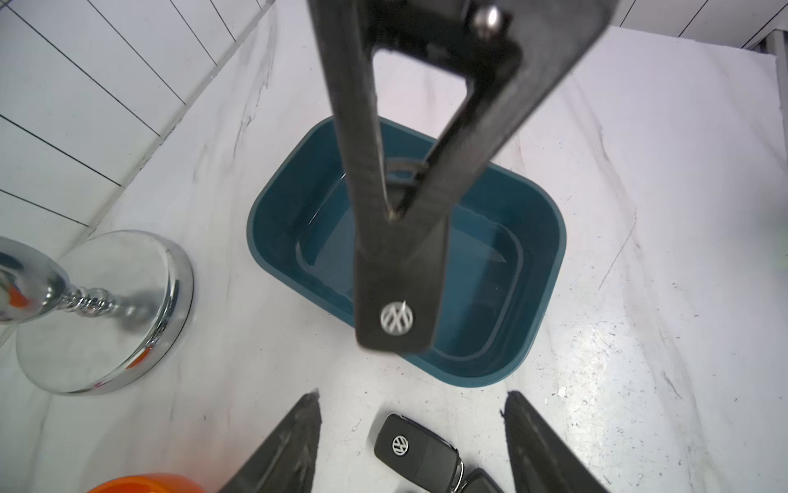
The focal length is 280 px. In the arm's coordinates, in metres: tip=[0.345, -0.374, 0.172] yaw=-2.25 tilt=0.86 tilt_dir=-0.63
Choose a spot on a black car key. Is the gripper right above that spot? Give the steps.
Black car key: at (408, 447)
Spot straight below the gripper: (416, 382)
Offset right in the image ≈ -0.007 m
Offset up in the image ≈ -0.041 m
Image right, in the arm's axes = (cos(yaw), sin(yaw)) = (cos(-2.25), sin(-2.25)) = (-0.628, -0.778)
Image up, in the arm's axes = (-sin(yaw), cos(yaw)) = (0.778, -0.628)
Move = offset right × image right + offset up × image up = -0.007 × (-0.628, -0.778) + (-0.041) × (0.778, -0.628) = (-0.028, 0.031) m
New position = tip + move = (0.345, -0.374) + (-0.028, 0.031) = (0.317, -0.343) m
Distance to move = √((-0.028)² + 0.031²) = 0.042 m
Lined up (within 0.02 m)? 0.042 ≥ 0.02, so no
